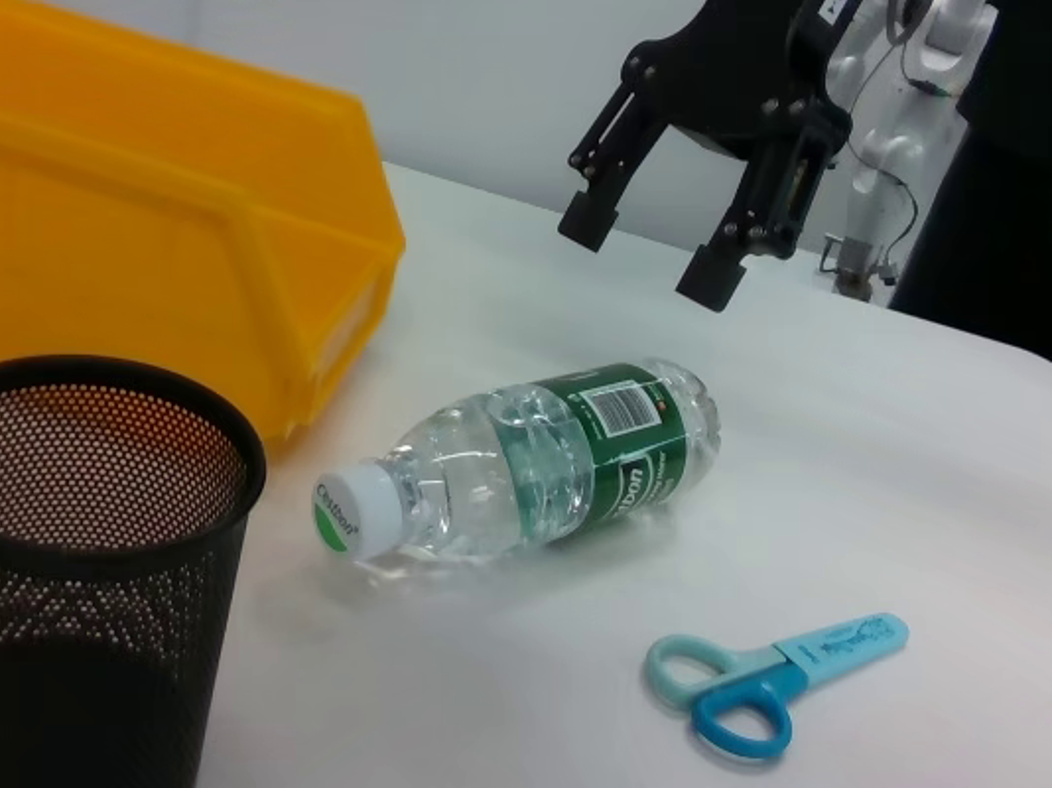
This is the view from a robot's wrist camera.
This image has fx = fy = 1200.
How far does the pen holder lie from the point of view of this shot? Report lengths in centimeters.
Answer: About 32.5 cm
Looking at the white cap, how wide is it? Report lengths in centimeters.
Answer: About 3.0 cm
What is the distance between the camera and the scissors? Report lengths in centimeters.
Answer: About 40.4 cm
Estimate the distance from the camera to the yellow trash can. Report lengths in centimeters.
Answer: About 41.5 cm
